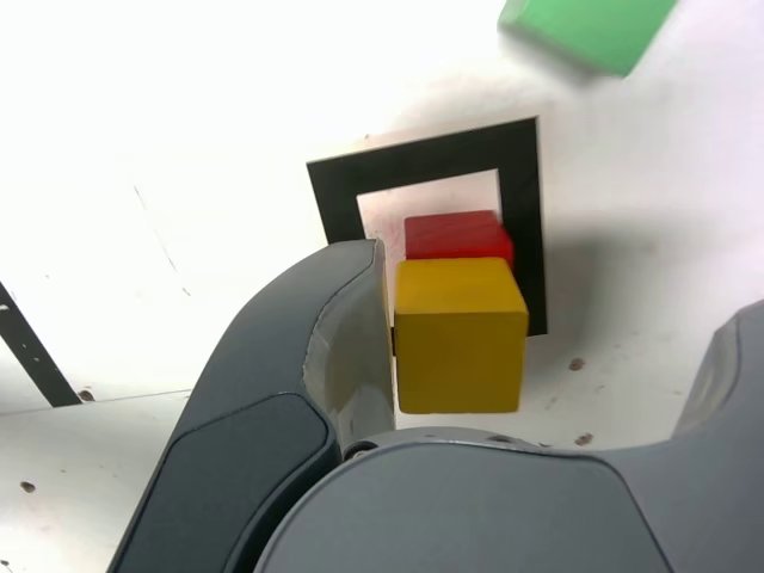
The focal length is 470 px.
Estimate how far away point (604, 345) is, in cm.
23.8
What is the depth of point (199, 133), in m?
0.196
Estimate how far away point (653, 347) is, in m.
0.237
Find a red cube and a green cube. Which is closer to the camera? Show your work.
Red cube: at (473, 233), depth ≈ 18.3 cm
Green cube: at (609, 35), depth ≈ 13.8 cm
Depths: 13.8 < 18.3
Closer: green cube
